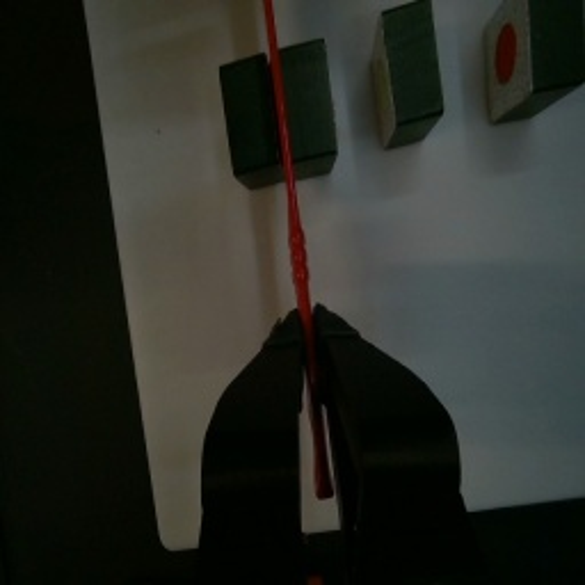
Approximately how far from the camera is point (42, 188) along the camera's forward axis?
0.200m

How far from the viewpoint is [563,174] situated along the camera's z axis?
0.173 metres

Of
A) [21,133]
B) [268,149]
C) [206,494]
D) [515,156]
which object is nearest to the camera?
[206,494]

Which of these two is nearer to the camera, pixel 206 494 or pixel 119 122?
pixel 206 494

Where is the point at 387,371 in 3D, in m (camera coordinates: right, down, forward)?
(0.024, 0.015, 0.092)

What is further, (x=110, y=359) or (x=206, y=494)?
(x=110, y=359)

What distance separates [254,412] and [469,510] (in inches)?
6.24

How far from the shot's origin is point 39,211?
20.1 centimetres

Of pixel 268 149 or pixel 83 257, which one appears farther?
pixel 83 257

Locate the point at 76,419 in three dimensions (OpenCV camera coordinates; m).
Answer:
(-0.128, 0.055, 0.207)

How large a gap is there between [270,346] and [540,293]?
0.480 ft

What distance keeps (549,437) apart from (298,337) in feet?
0.493

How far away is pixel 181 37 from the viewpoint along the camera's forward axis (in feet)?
0.611

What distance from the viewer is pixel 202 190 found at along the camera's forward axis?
190 millimetres

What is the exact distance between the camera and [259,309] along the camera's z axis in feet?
0.626

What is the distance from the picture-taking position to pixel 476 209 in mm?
177

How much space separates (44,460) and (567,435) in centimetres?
28.9

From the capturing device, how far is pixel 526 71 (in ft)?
0.469

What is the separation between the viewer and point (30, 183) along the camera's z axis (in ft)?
0.659

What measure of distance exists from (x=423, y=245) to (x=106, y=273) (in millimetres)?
172

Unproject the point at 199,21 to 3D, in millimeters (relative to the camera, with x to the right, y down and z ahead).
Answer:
(-50, -106, 185)

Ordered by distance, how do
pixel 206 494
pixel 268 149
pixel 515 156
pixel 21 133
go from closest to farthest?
pixel 206 494
pixel 268 149
pixel 515 156
pixel 21 133

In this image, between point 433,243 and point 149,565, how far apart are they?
209mm
